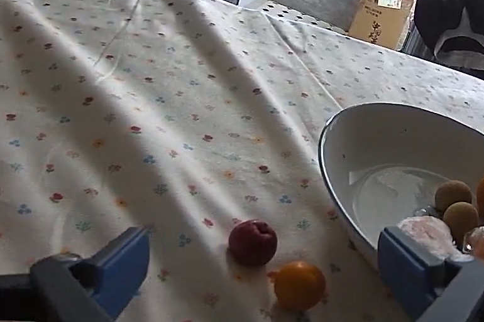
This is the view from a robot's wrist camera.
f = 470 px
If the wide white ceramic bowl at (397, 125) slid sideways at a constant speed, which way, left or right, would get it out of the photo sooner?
right
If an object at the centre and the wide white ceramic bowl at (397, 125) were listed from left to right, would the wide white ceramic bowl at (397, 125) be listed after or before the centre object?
after
